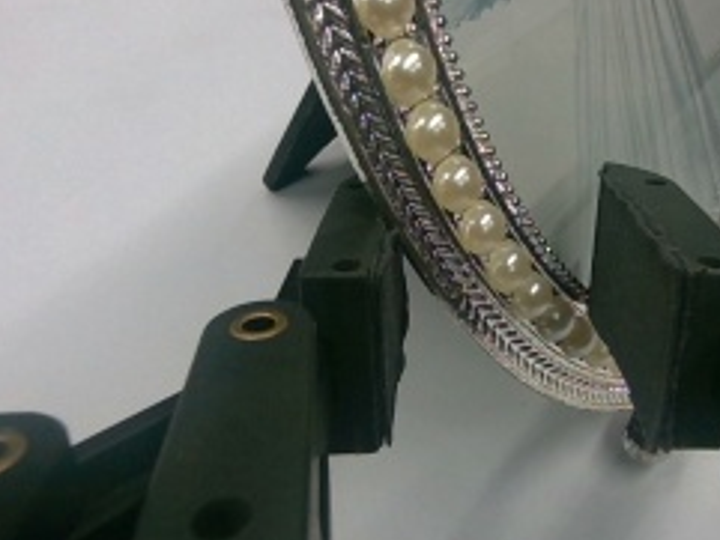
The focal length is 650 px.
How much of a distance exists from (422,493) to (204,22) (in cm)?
20.8

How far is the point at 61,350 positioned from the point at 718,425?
5.96 inches

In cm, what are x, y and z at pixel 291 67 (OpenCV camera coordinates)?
(-2.4, -7.4, 24.0)

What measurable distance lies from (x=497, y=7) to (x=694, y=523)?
10.6cm

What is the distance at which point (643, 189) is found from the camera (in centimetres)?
9.1

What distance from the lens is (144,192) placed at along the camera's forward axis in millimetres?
205

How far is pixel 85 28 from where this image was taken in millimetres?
271

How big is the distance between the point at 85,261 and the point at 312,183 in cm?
6.5

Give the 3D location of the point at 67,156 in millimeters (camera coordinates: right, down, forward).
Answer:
(-91, -36, 221)

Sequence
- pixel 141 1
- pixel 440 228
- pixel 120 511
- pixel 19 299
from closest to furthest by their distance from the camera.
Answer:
pixel 120 511 → pixel 440 228 → pixel 19 299 → pixel 141 1

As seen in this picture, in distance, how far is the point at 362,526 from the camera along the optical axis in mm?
134

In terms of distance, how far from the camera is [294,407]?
0.07m

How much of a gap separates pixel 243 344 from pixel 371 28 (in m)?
0.04

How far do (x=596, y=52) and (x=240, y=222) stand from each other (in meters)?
0.12

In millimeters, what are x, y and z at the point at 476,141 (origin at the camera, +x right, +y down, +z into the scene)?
(16, -17, 85)

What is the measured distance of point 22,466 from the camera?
6.2cm

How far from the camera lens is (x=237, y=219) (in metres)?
0.19

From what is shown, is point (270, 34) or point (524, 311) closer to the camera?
point (524, 311)

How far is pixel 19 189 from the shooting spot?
21.3cm

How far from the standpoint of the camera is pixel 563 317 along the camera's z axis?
98 millimetres

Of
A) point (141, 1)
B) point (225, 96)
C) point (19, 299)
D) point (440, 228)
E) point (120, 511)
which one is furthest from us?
point (141, 1)

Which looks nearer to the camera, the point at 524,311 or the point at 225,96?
the point at 524,311

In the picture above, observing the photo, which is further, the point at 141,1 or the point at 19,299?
the point at 141,1
